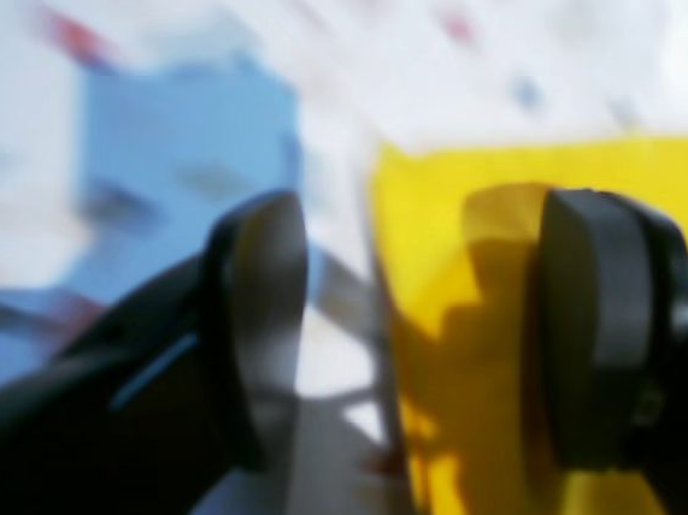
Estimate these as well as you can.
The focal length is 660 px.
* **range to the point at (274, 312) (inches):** 4.1
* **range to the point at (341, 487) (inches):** 5.1
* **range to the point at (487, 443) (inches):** 5.0
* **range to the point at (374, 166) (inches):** 5.4
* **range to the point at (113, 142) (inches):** 5.6
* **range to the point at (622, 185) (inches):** 5.2
